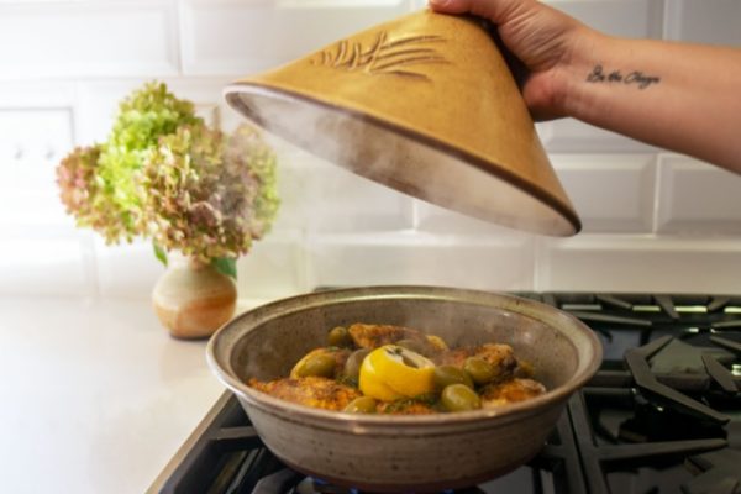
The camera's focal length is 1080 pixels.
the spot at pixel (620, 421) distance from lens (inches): 35.1
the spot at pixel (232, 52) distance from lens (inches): 46.7
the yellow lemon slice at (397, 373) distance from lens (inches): 31.9
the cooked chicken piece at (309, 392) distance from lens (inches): 32.4
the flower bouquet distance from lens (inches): 41.3
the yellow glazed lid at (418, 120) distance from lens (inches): 26.3
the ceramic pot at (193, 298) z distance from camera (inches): 43.4
